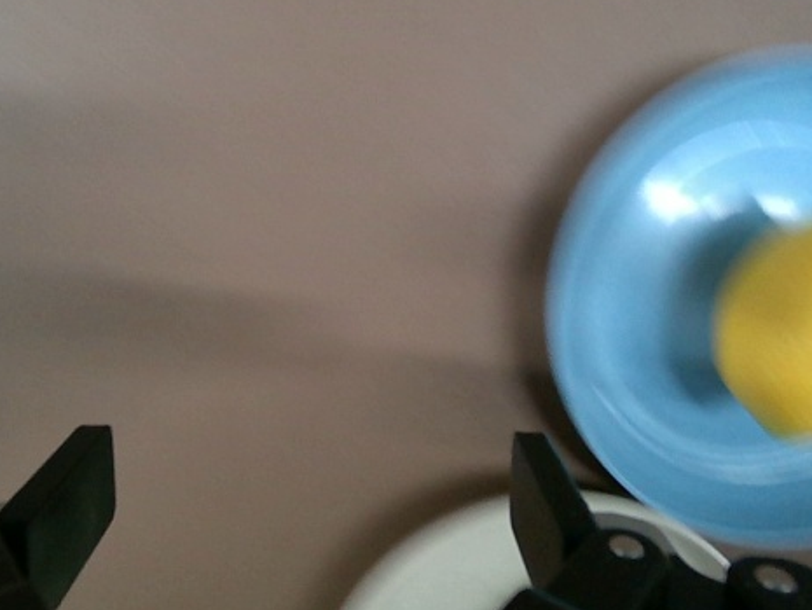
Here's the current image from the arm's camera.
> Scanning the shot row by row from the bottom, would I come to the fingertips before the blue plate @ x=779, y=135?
Yes.
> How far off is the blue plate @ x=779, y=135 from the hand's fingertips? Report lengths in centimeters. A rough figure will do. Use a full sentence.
Right now, the blue plate @ x=779, y=135 is 23cm from the gripper tips.
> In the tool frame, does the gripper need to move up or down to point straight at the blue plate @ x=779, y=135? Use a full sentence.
To aim directly at the blue plate @ x=779, y=135, the end effector must shift, in its own frame, up.
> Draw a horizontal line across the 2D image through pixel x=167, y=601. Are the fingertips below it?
No.
